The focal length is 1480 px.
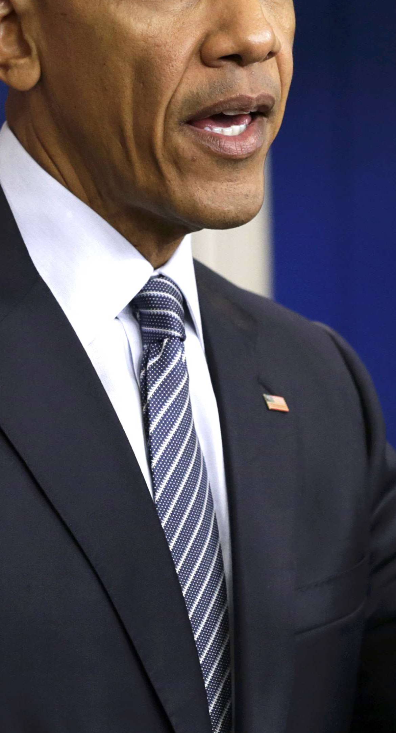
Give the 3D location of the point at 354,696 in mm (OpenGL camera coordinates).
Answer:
(139, -292, -1321)

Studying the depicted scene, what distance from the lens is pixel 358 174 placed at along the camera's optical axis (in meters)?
6.09

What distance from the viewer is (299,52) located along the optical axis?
20.1 ft

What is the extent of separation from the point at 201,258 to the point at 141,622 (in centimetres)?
166

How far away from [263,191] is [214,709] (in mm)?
409

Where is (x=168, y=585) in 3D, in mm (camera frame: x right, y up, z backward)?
(-22, -163, -1114)

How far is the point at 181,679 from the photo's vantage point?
110cm

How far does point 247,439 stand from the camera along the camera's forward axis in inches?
49.1

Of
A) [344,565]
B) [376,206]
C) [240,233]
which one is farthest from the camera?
[376,206]

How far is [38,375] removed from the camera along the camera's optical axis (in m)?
1.12

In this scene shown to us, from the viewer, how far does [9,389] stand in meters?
1.11

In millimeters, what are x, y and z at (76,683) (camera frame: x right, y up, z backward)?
(-87, -228, -1078)

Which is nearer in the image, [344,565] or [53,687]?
[53,687]

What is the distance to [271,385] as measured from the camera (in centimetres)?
132

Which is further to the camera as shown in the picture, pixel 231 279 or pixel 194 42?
pixel 231 279

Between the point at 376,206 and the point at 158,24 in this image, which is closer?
the point at 158,24

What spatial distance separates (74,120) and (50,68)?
47 millimetres

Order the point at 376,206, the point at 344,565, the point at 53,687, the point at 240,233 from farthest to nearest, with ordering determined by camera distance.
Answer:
the point at 376,206, the point at 240,233, the point at 344,565, the point at 53,687

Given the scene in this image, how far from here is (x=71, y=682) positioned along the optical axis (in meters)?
1.08

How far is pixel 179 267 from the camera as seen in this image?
1.26 metres

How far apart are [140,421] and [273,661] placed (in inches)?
8.6

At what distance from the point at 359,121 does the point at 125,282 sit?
505 cm

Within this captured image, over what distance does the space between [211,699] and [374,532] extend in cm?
27
